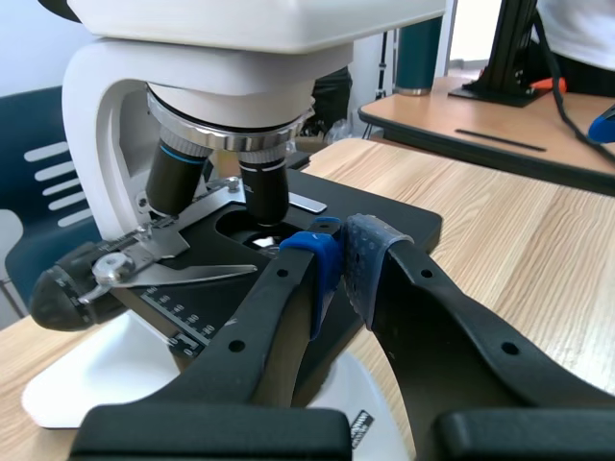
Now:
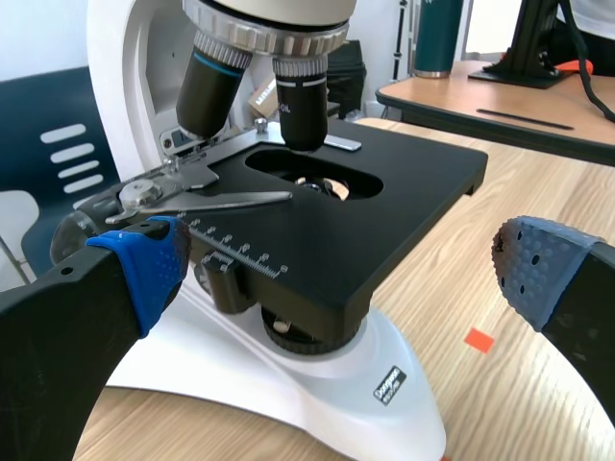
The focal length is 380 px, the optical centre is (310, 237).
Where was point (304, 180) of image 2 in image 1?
[270, 240]
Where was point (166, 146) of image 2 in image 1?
[141, 205]
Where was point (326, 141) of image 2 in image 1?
[292, 204]
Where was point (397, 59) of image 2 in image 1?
[382, 69]
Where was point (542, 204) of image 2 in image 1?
[515, 228]
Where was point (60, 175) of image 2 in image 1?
[44, 193]
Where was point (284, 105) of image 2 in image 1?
[247, 186]
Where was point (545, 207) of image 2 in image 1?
[517, 232]
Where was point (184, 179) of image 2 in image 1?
[156, 247]
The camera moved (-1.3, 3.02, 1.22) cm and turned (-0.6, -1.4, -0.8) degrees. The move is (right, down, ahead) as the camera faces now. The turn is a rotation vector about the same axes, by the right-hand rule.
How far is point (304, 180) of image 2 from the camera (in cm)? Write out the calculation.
In image 1: (270, 240)
Lens distortion: small
Corrected for the turn = (270, 240) rotated by (0.6, 1.4, 0.8) degrees = (279, 236)
Parallax in y = 236 − 180 = 56 px
Pixels from centre = 236 − 237 = -1 px
Depth = (focal length × move down − pixels from centre × move ahead) / parallax = (380 × 3.02 − (-1) × 1.22) / 56 = (1147.6 − (-1.22)) / 56 = 1148.82 / 56 = 20.5 cm
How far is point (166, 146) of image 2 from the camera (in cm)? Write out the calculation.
In image 1: (141, 205)
Lens distortion: small
Corrected for the turn = (141, 205) rotated by (0.6, 1.4, 0.8) degrees = (152, 199)
Parallax in y = 199 − 146 = 53 px
Pixels from centre = 199 − 237 = -38 px
Depth = (focal length × move down − pixels from centre × move ahead) / parallax = (380 × 3.02 − (-38) × 1.22) / 53 = (1147.6 − (-46.36)) / 53 = 1193.96 / 53 = 22.5 cm
